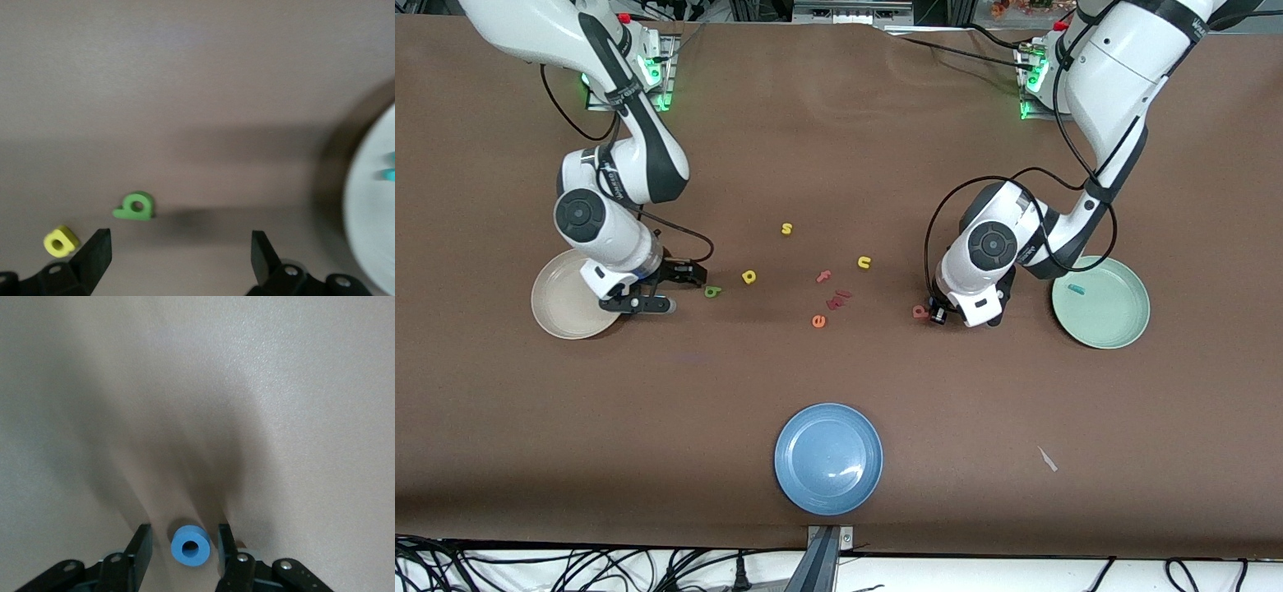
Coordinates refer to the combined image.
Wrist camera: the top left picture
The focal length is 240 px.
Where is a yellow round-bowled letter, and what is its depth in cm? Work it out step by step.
Location: (61, 241)
Edges: (49, 253), (72, 231)
Size in pixels = √((72 − 49)² + (253 − 231)²) = 32 px
Actual size ≈ 2.7 cm
Depth = focal length × actual size ÷ size in pixels = 240 × 2.7 ÷ 32 = 20.2 cm
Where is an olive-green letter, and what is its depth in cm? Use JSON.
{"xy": [136, 206], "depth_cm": 20.7}
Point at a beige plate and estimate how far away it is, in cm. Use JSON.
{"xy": [370, 234], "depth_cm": 18.8}
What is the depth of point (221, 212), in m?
0.204
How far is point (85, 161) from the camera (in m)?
0.202
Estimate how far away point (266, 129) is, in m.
0.188
